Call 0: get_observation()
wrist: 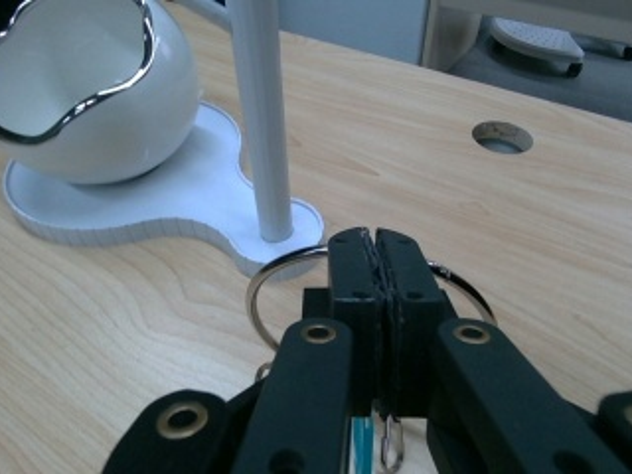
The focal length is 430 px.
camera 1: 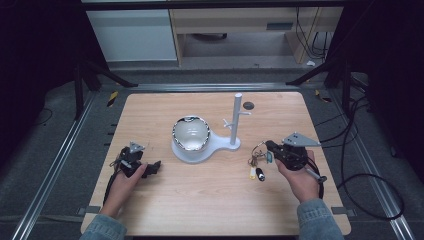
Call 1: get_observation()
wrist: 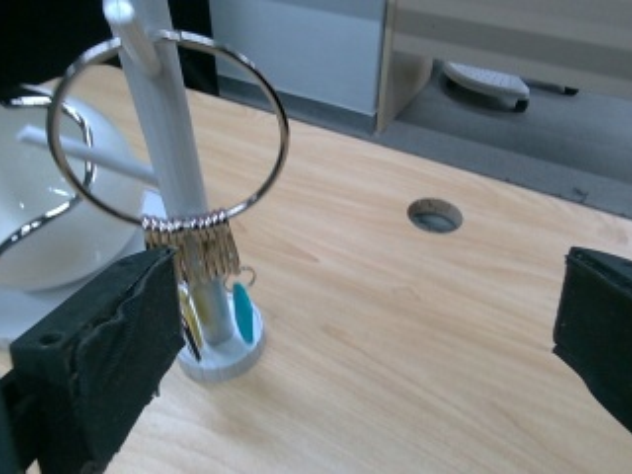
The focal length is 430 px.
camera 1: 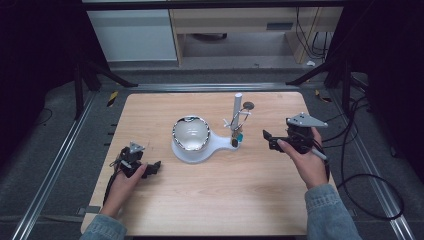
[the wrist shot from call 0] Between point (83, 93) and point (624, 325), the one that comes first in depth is point (624, 325).
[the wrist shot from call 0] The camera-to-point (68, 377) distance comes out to 21.5 cm.
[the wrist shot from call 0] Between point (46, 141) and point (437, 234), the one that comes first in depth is point (46, 141).
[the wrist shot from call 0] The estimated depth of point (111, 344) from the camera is 22.8 cm.
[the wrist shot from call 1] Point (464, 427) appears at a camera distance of 24.4 cm.
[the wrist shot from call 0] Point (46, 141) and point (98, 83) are 10.4 cm apart.
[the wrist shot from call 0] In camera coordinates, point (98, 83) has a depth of 32.2 cm.
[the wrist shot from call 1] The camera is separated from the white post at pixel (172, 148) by 17.5 cm.
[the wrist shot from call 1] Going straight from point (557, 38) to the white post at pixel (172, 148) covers 137.1 cm.
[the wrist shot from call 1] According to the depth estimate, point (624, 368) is 7.2 cm from the camera.
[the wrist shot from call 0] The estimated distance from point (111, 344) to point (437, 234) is 20.0 cm.
